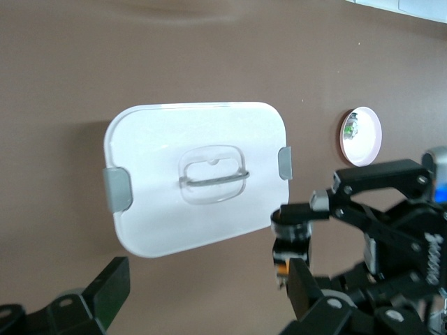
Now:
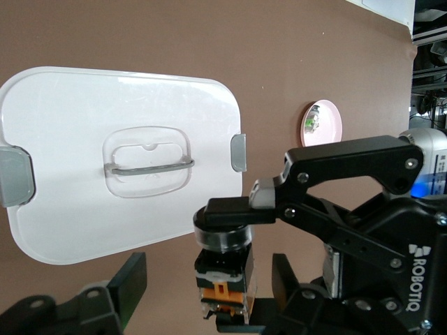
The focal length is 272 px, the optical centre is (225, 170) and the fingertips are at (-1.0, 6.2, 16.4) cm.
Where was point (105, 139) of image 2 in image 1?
[180, 158]
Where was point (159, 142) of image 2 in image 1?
[220, 157]
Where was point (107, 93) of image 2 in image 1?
[180, 121]
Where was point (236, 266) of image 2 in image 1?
[301, 251]
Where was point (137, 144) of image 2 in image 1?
[203, 161]
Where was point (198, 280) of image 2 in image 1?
[275, 261]
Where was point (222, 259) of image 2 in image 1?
[291, 246]
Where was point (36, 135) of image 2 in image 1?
[133, 157]
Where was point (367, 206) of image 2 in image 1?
[394, 209]
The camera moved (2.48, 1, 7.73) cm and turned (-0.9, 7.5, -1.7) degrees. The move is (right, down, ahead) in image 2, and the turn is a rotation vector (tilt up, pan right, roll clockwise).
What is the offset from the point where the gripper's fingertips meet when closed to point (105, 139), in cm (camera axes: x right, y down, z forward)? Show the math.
In image 1: (180, 158)
Lens distortion: small
Without the rotation = (180, 158) rotated by (0.9, -7.5, 1.7) degrees = (143, 151)
Disparity in x = 143 - 105 = 38 px
Pixels from centre = 143 - 225 = -82 px
Depth = (focal length * move right - pixels from centre * move ahead) / disparity = (272 * 2.48 - (-82) * 7.73) / 38 = (674.56 - (-633.86)) / 38 = 1308.42 / 38 = 34.4 cm
Right of the camera = (x - centre x) * depth / focal length = (105 - 225) * 34.4 / 272 = -15.2 cm
Down from the camera = (y - centre y) * depth / focal length = (139 - 170) * 34.4 / 272 = -3.9 cm
Offset = (right, down, depth) - fingertips = (-15.2, -3.9, 34.4) - (-1.0, 6.2, 16.4) = (-14.2, -10.1, 18.0) cm
Between the fingers? no
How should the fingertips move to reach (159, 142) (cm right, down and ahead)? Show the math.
In image 1: (220, 157)
Lens distortion: small
Without the rotation = (220, 157) rotated by (0.9, -7.5, 1.7) degrees = (185, 152)
Disparity in x = 185 - 159 = 26 px
Pixels from centre = 185 - 225 = -40 px
Depth = (focal length * move right - pixels from centre * move ahead) / disparity = (272 * 2.48 - (-40) * 7.73) / 26 = (674.56 - (-309.2)) / 26 = 983.76 / 26 = 37.8 cm
Right of the camera = (x - centre x) * depth / focal length = (159 - 225) * 37.8 / 272 = -9.2 cm
Down from the camera = (y - centre y) * depth / focal length = (142 - 170) * 37.8 / 272 = -3.9 cm
Offset = (right, down, depth) - fingertips = (-9.2, -3.9, 37.8) - (-1.0, 6.2, 16.4) = (-8.2, -10.1, 21.4) cm
Between the fingers? no
